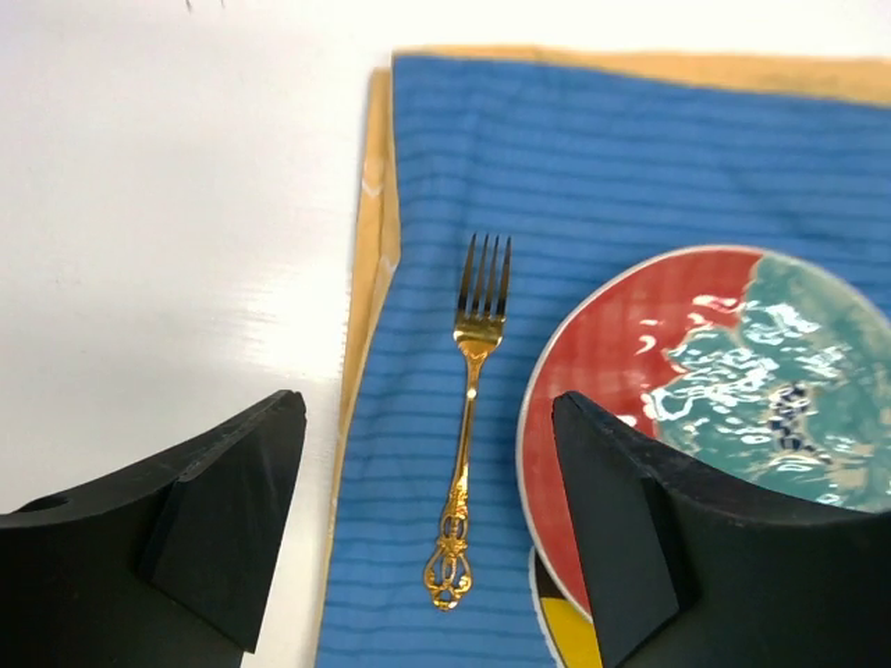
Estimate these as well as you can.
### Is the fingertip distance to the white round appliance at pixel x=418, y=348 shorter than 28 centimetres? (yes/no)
Not in view

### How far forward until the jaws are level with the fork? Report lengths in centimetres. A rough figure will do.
7

